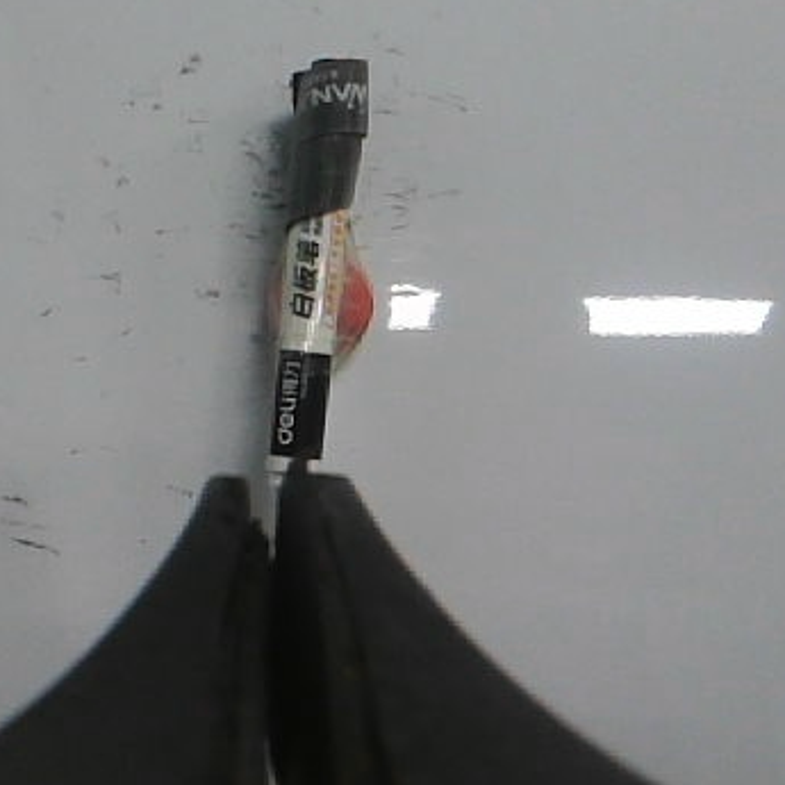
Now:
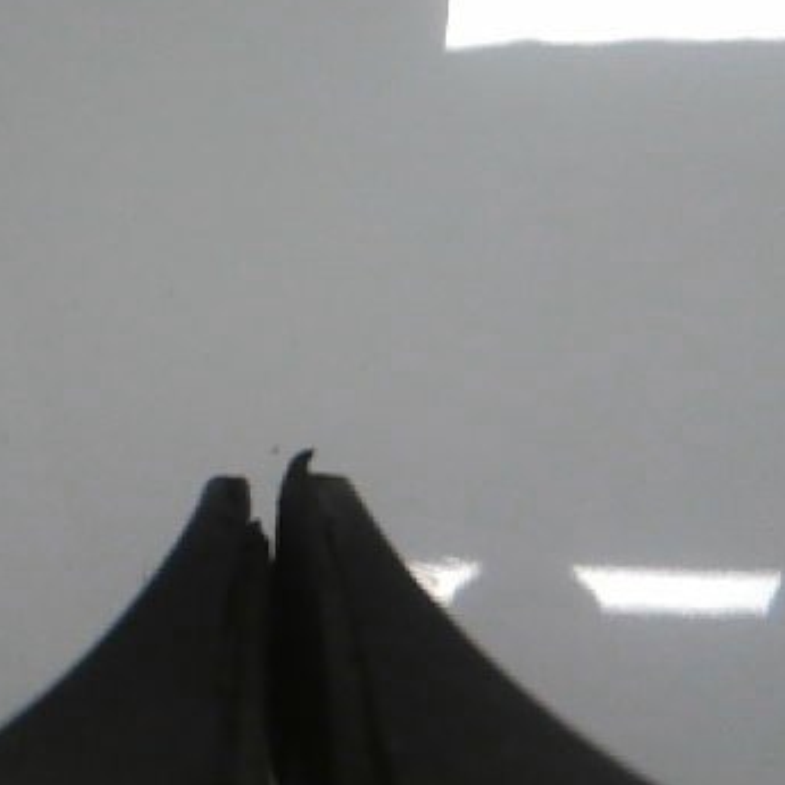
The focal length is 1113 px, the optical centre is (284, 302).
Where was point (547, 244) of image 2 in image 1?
out of view
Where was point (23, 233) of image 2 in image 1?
out of view
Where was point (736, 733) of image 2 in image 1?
out of view
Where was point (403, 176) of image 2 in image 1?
out of view
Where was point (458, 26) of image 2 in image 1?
out of view
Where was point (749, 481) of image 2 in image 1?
out of view
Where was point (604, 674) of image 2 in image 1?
[649, 213]
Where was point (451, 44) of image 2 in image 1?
out of view
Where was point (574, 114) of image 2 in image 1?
out of view
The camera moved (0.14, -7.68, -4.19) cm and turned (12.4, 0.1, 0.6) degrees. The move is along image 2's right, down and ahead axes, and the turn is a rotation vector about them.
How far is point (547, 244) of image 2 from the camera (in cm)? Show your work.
In image 1: out of view, so can't triangulate
Depth by eye ~ 39.9 cm
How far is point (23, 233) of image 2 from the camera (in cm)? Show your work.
In image 1: out of view, so can't triangulate
Depth by eye ~ 40.7 cm
